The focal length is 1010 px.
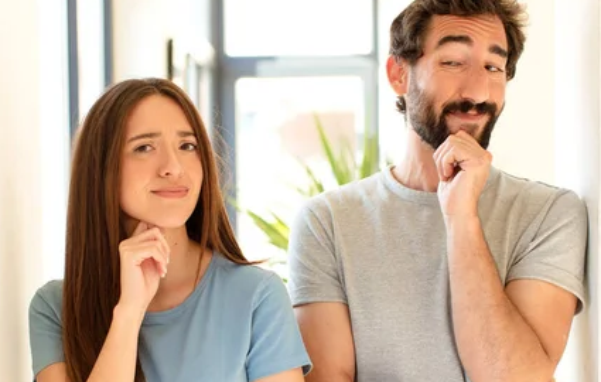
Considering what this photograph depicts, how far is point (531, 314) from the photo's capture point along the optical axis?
1.74 meters

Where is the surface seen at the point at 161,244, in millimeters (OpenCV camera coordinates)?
(-218, 83, 1578)

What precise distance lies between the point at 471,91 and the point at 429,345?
461 millimetres

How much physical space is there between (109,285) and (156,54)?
2470 millimetres

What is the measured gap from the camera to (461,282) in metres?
1.72

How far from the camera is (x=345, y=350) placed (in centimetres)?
177

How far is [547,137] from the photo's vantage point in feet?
14.3

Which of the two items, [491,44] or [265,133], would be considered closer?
[491,44]

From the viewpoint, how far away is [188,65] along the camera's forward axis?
537 cm

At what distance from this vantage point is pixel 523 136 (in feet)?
14.4

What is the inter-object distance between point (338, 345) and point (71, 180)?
547 millimetres

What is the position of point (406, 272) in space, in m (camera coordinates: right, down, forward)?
(0.19, 0.15, 1.83)

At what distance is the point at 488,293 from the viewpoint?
5.56 ft

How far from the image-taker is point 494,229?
184 cm

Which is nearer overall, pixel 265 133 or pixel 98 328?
pixel 98 328

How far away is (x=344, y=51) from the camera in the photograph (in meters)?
6.25

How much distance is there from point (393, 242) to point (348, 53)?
4492mm

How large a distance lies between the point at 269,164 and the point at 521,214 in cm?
443

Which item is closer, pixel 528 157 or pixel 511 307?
pixel 511 307

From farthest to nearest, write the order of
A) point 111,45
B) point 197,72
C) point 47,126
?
point 197,72
point 111,45
point 47,126

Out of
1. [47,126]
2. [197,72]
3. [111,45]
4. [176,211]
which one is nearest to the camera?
[176,211]

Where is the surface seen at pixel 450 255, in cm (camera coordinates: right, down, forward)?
(26, 11, 174)

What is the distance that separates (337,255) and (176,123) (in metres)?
0.39
